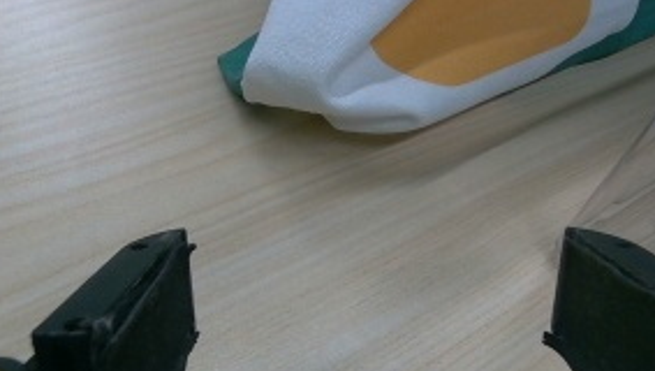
What depth does the camera see the white spotted cloth bag at [447, 38] at? Answer: 185mm.
Give me the depth of the surface at [424, 348]. Answer: 144mm.
Can you tell how far the surface at [459, 207] is from the camera? Answer: 182mm.
The surface at [304, 163] — depth? Answer: 188mm.
What depth does the camera see the surface at [464, 177] at? Answer: 193mm.
Tell me the distance from the viewpoint to the surface at [591, 112]. Answer: 230mm.
Calculate the distance from the surface at [464, 177] to the white spotted cloth bag at [447, 38]. Answer: 51mm.
